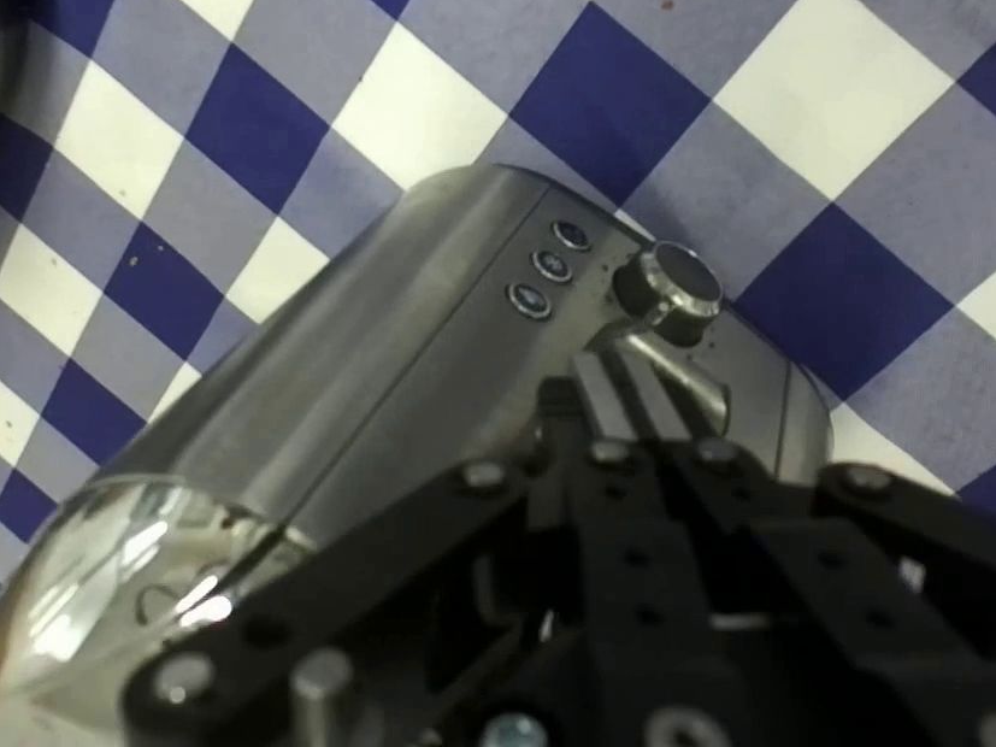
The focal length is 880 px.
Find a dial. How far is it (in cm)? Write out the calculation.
Location: (683, 281)
Endpoints: (629, 261), (714, 320)
Size in the image = √((714 - 629)² + (320 - 261)²) = 103 px
True size ≈ 2.5 cm
Distance = focal length · true size / size in the image = 880 · 2.5 / 103 = 21.4 cm
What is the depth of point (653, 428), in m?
0.139
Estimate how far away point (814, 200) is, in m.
0.247
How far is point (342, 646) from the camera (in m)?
0.090
